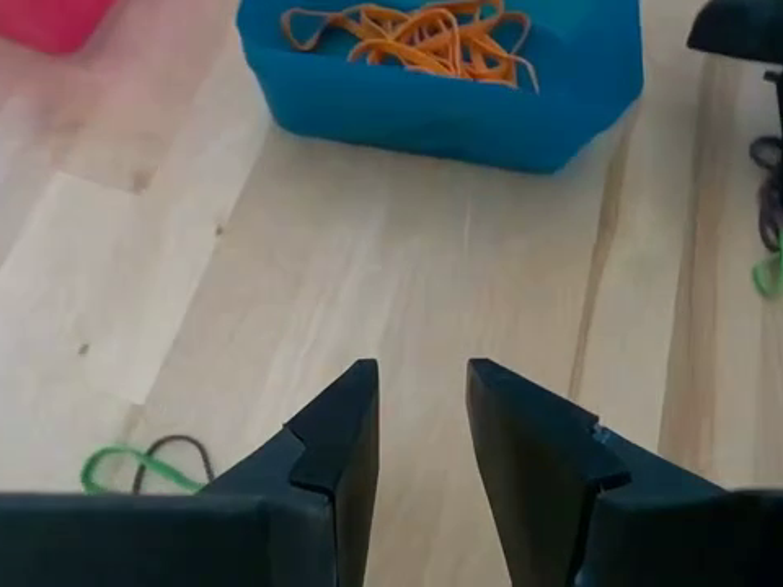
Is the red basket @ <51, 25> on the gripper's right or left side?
left

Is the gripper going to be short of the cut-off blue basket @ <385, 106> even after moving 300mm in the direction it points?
no

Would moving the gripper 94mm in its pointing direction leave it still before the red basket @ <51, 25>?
yes

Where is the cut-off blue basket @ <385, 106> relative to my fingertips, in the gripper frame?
5mm to the left; 56mm up; 173mm forward

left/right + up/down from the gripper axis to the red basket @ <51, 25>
182mm to the left; 97mm up

